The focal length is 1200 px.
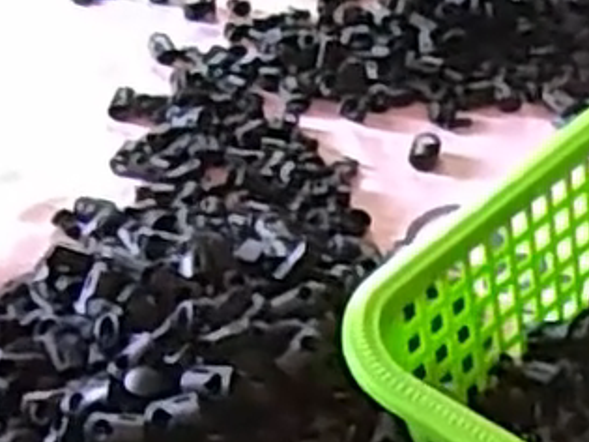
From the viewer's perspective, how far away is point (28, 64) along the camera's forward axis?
66.3 cm

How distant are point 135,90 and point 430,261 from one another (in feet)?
0.84

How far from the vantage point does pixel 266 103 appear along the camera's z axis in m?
0.63

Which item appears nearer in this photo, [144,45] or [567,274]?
[567,274]

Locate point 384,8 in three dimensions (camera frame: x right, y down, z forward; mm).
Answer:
(51, -121, 689)

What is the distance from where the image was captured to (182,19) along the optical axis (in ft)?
2.30

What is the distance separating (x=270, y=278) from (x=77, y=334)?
0.258 ft

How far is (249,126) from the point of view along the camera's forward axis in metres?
0.61

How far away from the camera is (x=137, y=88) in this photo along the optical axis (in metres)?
0.64

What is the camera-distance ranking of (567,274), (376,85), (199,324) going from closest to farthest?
1. (199,324)
2. (567,274)
3. (376,85)

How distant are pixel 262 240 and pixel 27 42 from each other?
262 millimetres

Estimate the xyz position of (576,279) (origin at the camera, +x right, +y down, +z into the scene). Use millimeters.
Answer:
(115, 24, 506)

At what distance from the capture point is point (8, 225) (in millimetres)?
561

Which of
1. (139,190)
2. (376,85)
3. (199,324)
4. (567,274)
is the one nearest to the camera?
(199,324)

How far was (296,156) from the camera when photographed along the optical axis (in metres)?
0.60

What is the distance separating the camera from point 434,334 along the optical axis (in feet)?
1.46

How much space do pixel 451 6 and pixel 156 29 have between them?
0.17m

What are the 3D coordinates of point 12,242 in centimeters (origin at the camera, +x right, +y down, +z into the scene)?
(-13.3, 1.0, 55.5)

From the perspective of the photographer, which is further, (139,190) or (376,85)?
(376,85)

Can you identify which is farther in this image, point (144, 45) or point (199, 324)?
point (144, 45)

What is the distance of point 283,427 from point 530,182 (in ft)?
0.45

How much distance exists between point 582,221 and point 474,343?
7.5 cm

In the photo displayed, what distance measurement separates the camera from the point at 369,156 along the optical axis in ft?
1.99
